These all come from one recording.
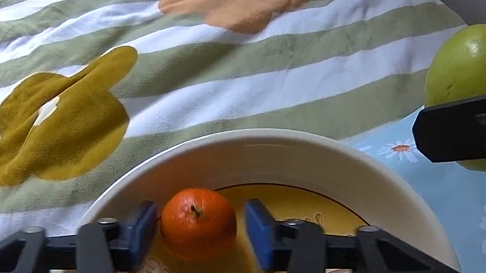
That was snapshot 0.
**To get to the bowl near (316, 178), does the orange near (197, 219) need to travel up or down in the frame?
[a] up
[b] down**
[a]

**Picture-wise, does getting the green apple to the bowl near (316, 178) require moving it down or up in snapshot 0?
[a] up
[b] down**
[b]

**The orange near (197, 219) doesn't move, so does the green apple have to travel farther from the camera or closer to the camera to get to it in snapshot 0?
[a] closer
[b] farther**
[b]

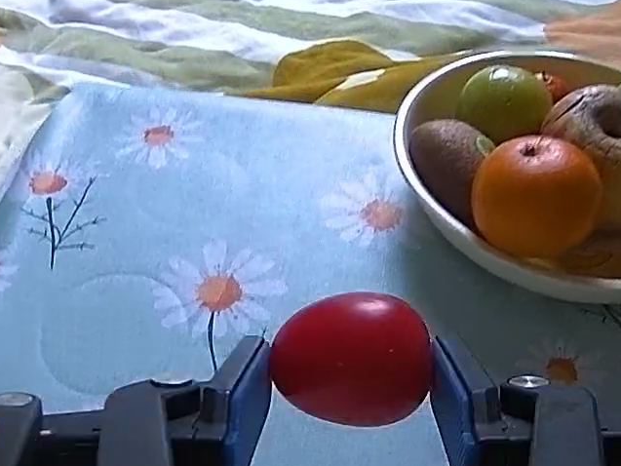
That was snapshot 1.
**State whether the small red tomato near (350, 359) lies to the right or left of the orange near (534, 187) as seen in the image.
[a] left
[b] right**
[a]

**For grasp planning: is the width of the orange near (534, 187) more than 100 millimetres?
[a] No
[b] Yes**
[a]

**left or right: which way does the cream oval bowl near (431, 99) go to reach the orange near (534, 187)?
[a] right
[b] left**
[a]

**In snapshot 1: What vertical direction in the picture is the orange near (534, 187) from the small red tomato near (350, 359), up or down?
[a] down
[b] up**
[b]

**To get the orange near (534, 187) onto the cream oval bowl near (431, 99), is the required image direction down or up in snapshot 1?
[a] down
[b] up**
[b]

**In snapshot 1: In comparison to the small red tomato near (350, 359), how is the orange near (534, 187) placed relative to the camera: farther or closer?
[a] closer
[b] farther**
[b]

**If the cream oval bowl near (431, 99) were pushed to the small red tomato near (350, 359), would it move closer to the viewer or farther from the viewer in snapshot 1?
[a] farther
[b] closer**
[b]

